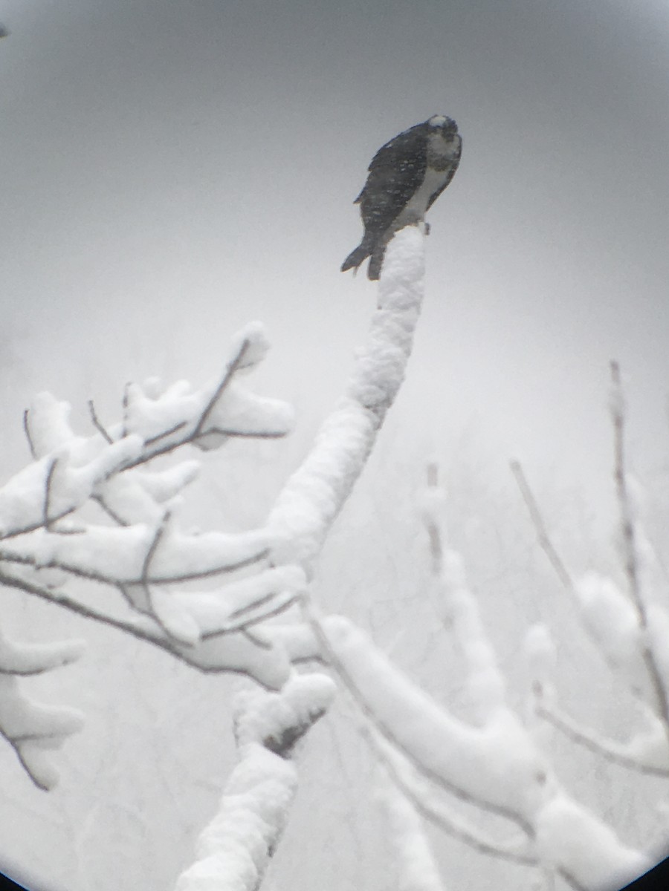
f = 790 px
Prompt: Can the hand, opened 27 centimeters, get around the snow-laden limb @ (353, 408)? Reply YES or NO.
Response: YES

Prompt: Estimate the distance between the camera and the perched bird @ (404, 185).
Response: I'd say 225 centimeters.

